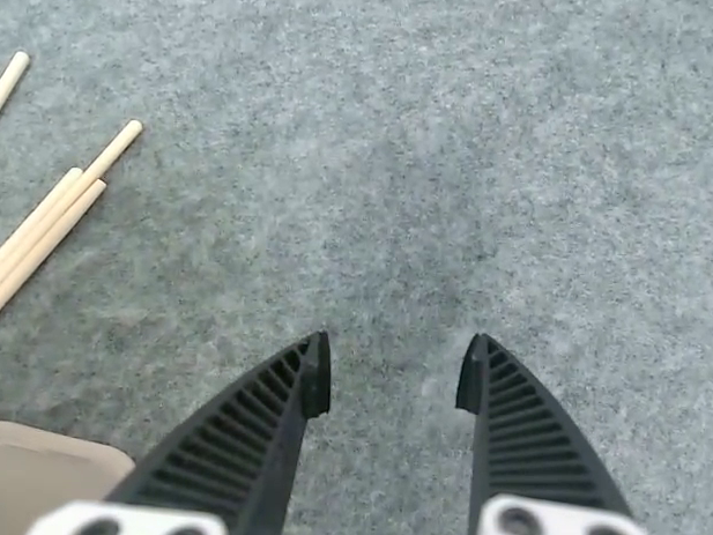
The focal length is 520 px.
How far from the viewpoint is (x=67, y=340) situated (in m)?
0.197

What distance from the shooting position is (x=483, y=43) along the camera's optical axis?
248mm

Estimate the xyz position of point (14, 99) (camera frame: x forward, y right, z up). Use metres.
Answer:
(0.235, -0.154, 0.076)

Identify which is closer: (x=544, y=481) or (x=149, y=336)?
(x=544, y=481)

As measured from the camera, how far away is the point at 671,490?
17.7 centimetres

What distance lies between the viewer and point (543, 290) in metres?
0.204

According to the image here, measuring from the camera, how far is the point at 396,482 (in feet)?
0.588

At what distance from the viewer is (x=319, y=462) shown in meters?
0.181

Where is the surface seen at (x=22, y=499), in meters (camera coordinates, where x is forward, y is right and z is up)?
(0.176, -0.112, -0.078)

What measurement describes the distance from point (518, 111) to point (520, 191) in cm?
4.0

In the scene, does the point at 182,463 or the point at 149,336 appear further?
the point at 149,336

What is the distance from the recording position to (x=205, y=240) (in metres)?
0.211

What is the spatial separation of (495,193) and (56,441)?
19.0 cm

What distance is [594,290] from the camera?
204 mm

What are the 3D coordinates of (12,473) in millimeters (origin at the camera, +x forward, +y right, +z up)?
(179, -118, -70)

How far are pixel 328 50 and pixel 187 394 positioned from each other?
0.546 ft

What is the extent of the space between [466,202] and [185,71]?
5.60 inches

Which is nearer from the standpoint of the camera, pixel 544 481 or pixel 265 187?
pixel 544 481

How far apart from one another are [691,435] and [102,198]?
241mm

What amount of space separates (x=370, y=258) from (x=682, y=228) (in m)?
0.127

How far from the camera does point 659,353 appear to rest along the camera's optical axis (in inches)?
7.66
